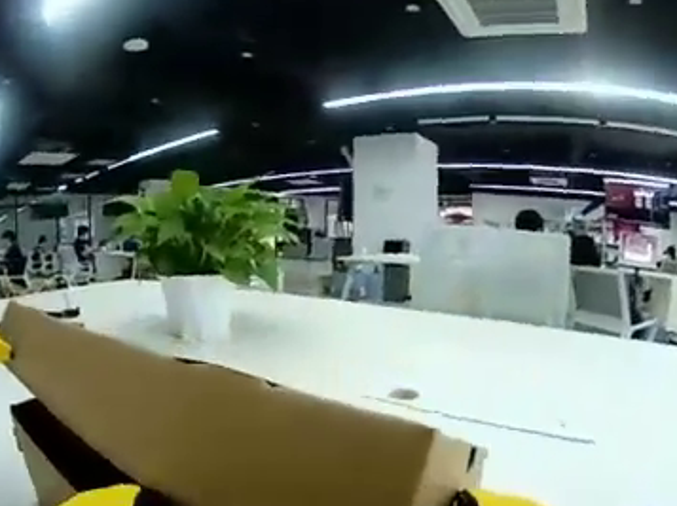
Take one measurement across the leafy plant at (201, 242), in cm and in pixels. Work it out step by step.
Real size: about 16.9 cm
Edges: (198, 274), (208, 187)
Size in pixels = sqrt((208 - 198)^2 + (274 - 187)^2) = 88 px
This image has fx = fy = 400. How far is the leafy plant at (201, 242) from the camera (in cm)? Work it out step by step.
Distance = focal length * real size / size in pixels = 400 * 16.9 / 88 = 76.8 cm
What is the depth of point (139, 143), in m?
5.012
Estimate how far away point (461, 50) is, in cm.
252.4
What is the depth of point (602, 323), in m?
1.872
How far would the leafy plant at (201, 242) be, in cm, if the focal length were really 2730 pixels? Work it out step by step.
Distance = focal length * real size / size in pixels = 2730 * 16.9 / 88 = 524.3 cm
